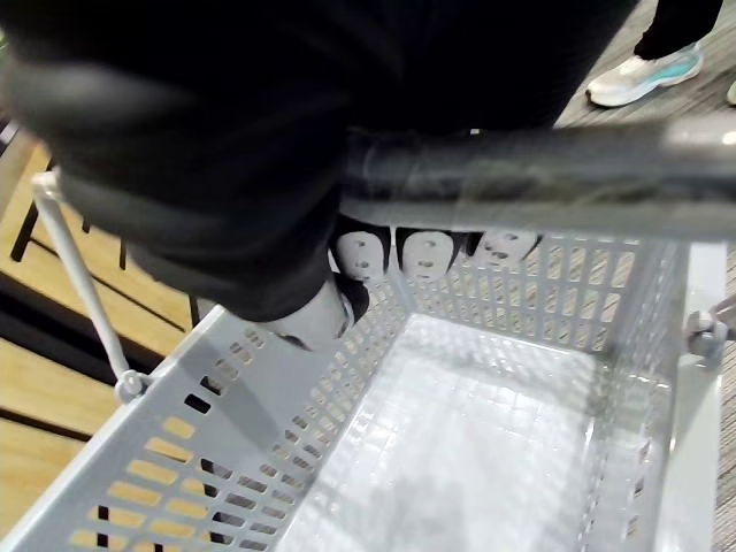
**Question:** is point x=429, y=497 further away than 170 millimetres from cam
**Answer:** yes

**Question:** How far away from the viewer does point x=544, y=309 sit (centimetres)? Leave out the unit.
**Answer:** 30.6

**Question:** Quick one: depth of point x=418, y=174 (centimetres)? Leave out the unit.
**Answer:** 6.2

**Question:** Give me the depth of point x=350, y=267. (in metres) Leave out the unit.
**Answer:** 0.103

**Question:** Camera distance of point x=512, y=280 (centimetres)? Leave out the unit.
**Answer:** 30.1

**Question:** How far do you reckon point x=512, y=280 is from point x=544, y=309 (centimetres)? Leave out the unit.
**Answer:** 4.0

